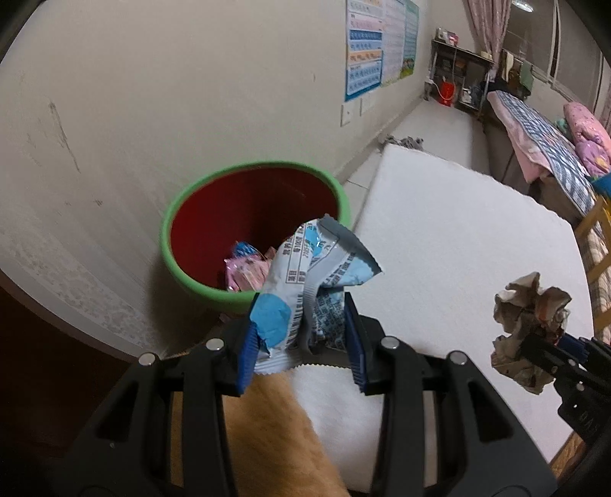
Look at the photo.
how far is the crumpled blue-and-white snack wrapper at pixel (306,291) from pixel (147,177) in real life
It comes to 37.1 centimeters.

Distance from camera to the green-rimmed red plastic bin at pixel (252,233) minus distance to pixel (304,373): what is it?
By about 25.0 centimeters.

Quick one: depth of pixel (420,82)?
Estimated at 163.3 centimeters.

From this vantage point, how far off is the crumpled blue-and-white snack wrapper at pixel (306,291)?
10.6 centimeters.

What is the distance between pixel (304,373) and the green-rimmed red plastic bin at pixel (252,233), measured point to point?
They're about 30.3 centimeters apart.

Can you see whether pixel (125,102) or pixel (297,296) is farther from the camera?
Looks like pixel (125,102).

